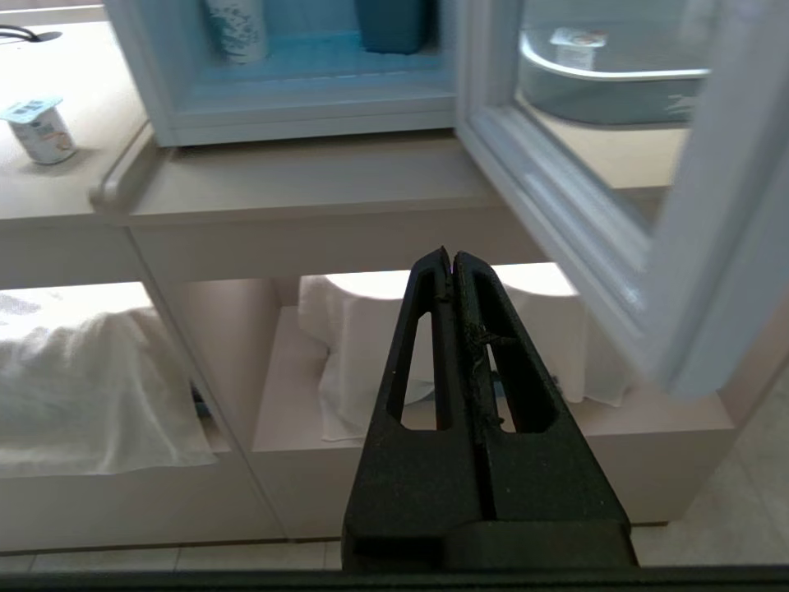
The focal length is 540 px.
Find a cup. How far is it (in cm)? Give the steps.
Location: (40, 131)
Edges: (25, 98), (44, 165)
Size in the image = √((44 - 25)² + (165 - 98)²) = 70 px
Real size ≈ 7.5 cm
Distance from the camera = focal length × real size / size in the image = 540 × 7.5 / 70 = 57.9 cm
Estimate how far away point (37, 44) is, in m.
0.97
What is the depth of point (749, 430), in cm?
132.1
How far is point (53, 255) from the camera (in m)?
0.59
